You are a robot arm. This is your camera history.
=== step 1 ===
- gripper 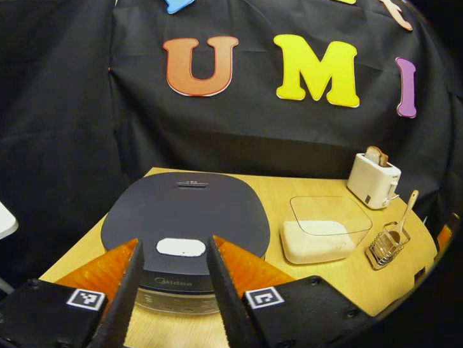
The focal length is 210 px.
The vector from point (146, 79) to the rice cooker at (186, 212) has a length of 71.3 cm.
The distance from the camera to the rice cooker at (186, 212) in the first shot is 22.5 cm.
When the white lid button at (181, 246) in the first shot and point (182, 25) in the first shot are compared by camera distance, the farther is point (182, 25) in the first shot.
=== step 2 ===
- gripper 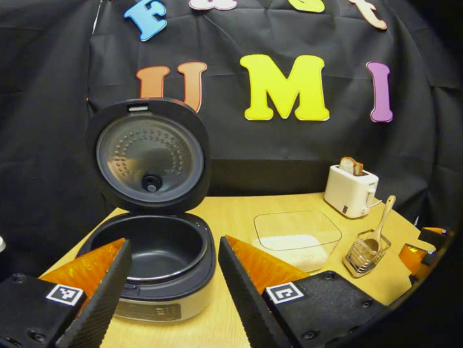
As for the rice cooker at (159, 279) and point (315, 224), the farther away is point (315, 224).
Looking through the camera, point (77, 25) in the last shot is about 49.7 cm away.
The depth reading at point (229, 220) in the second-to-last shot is 22.0 cm.
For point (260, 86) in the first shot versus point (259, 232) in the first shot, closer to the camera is point (259, 232) in the first shot.
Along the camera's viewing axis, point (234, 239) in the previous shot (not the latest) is 18.9 cm out.
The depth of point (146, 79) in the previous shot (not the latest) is 67.1 cm.
